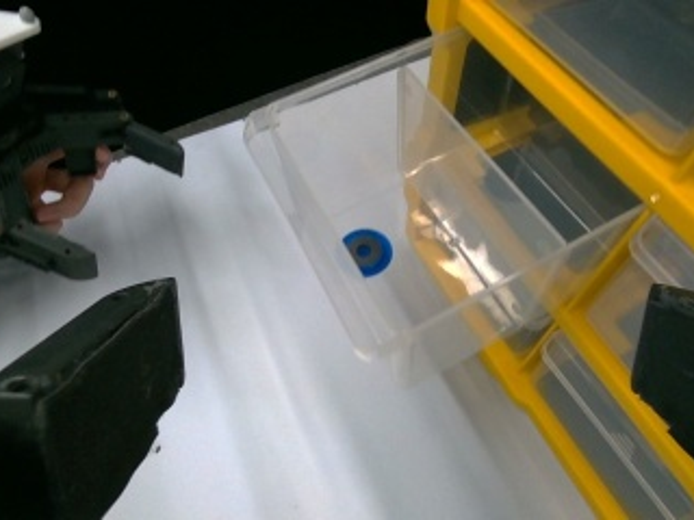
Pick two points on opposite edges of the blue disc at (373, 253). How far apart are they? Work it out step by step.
Physical size ≈ 2.5 cm
Edge pixels: (359, 229), (382, 269)
Size in the image = sqrt((382 - 359)^2 + (269 - 229)^2) = 46 px
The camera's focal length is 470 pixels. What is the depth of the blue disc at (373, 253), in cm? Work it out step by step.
Depth = focal length * physical size / size in the image = 470 * 2.5 / 46 = 25.5 cm
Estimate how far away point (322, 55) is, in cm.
121.9
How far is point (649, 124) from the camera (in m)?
0.153
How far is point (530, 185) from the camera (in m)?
0.275
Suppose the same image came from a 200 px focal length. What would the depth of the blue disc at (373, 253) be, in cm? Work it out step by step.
Depth = focal length * physical size / size in the image = 200 * 2.5 / 46 = 10.9 cm
